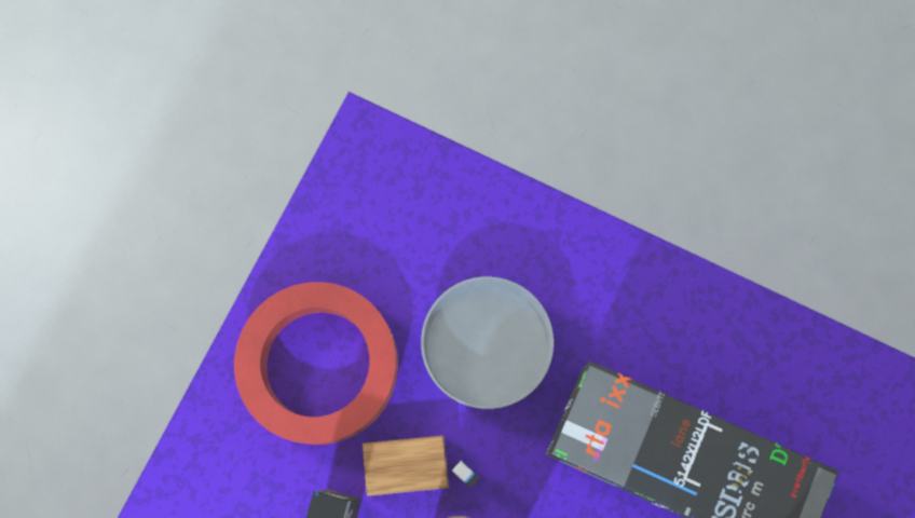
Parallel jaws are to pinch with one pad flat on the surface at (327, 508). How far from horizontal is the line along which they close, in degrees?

90 degrees

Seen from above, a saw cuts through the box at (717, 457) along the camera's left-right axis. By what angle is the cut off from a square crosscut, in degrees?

61 degrees

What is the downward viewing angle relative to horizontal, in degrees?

78 degrees

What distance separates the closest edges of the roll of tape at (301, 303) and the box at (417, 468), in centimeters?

1 centimeter

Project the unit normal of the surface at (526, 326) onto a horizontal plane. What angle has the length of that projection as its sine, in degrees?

0 degrees

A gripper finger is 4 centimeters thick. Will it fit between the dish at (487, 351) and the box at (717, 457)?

no

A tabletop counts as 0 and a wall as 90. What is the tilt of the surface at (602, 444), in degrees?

0 degrees

